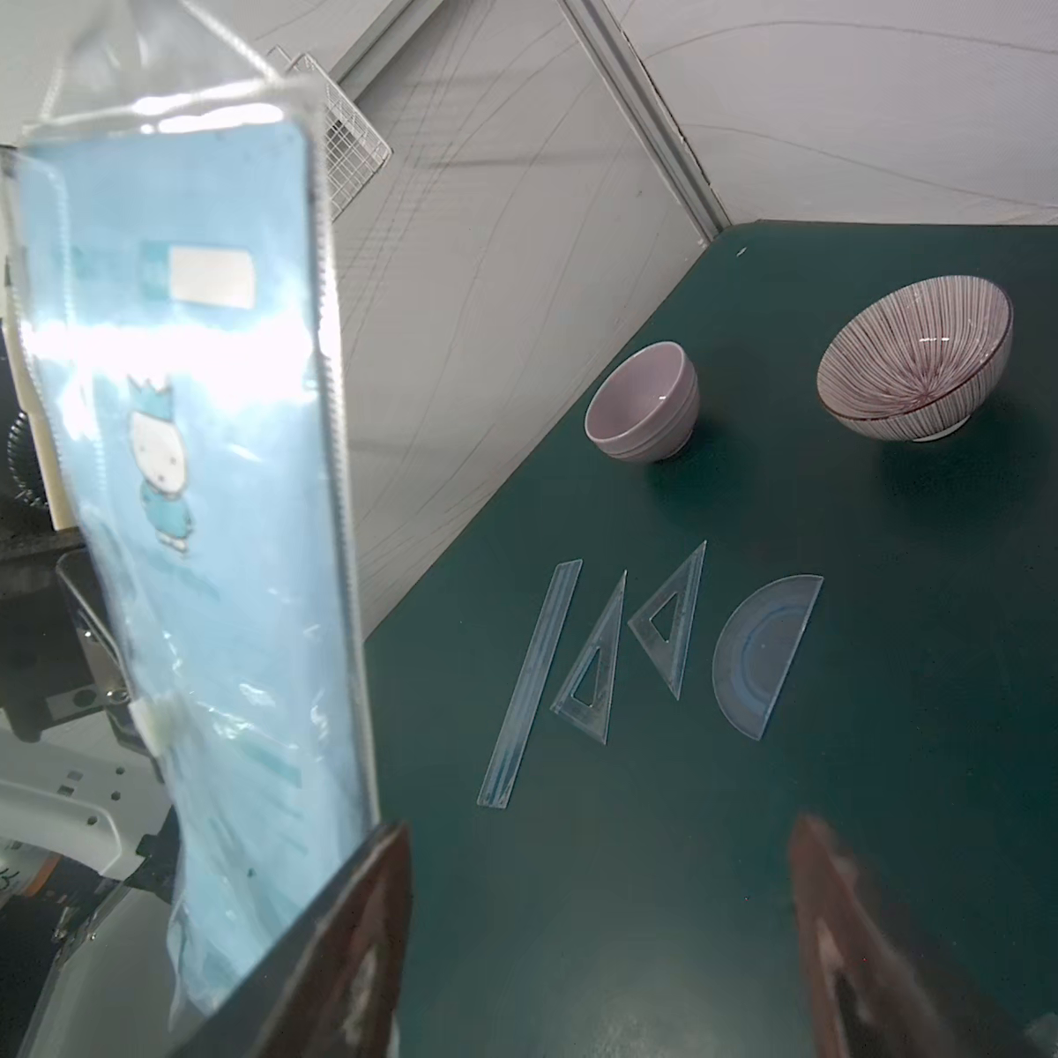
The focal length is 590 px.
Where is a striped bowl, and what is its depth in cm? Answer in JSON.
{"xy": [916, 362], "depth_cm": 40.7}
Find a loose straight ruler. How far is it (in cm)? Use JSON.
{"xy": [530, 681], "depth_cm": 50.7}
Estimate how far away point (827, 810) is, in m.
0.30
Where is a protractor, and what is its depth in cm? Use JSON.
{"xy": [768, 655], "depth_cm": 37.7}
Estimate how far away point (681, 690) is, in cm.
40.3
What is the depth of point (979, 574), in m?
0.33
